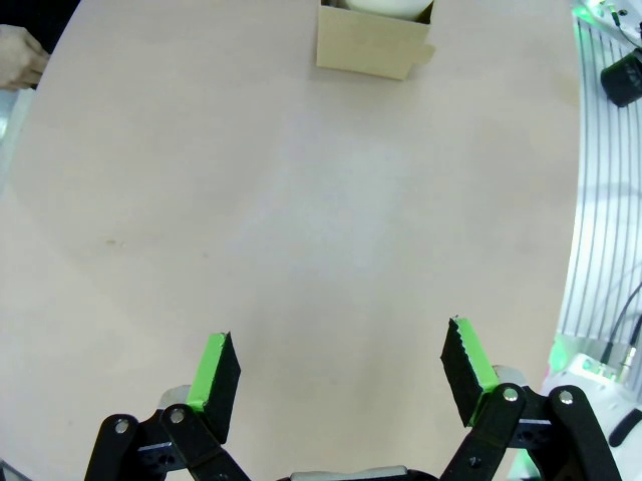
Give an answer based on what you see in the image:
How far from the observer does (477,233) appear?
12.11 inches

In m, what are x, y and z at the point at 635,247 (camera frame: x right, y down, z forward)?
(0.544, 0.002, 0.460)

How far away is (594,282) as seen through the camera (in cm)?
45.5

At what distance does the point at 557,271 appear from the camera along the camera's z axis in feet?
1.01

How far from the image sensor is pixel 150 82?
0.30 meters

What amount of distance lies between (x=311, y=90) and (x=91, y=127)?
22.2cm

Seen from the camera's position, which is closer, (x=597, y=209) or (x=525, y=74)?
(x=525, y=74)

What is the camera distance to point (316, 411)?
29.5 cm

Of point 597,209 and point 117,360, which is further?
point 597,209

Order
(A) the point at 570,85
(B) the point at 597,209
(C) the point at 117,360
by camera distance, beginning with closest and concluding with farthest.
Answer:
(C) the point at 117,360
(A) the point at 570,85
(B) the point at 597,209

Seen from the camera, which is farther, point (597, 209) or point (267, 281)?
point (597, 209)

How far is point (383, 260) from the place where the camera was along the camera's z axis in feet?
1.00

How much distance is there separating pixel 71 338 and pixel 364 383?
0.930 feet

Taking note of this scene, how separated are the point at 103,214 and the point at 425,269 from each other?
297mm

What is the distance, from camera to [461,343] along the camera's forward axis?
0.12 m

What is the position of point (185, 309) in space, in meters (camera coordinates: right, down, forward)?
(-0.117, 0.055, 0.296)

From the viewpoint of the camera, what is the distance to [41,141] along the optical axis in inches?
11.72

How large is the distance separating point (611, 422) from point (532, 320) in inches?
7.44

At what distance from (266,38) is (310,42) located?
1.70 inches

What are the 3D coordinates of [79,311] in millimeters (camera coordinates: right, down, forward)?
(-231, 63, 292)

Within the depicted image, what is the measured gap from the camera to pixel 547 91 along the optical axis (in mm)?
318

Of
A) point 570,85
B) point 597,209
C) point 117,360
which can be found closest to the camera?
point 117,360

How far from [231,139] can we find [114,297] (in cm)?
17.8
